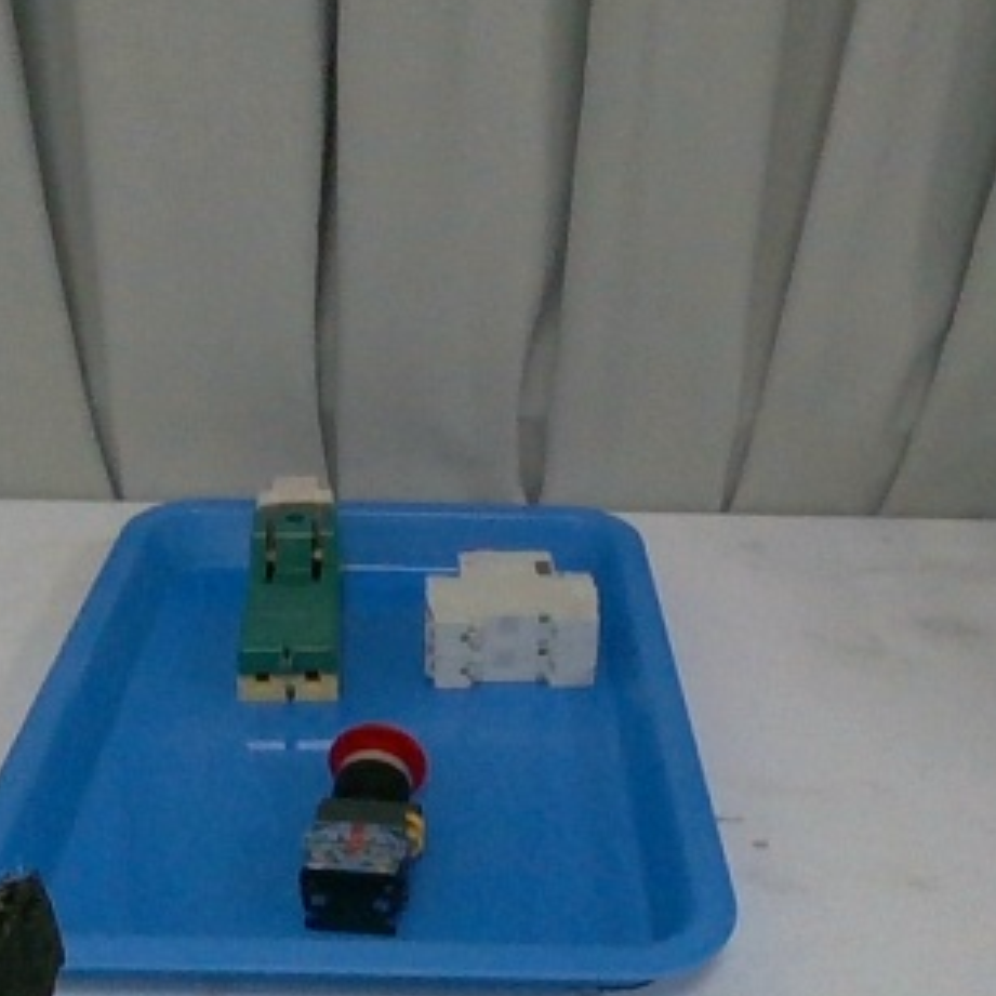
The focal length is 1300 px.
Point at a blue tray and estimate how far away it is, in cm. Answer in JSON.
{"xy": [157, 796], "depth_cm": 52.4}
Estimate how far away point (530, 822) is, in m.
0.52
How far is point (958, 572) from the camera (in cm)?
70.0
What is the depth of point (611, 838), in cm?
50.8
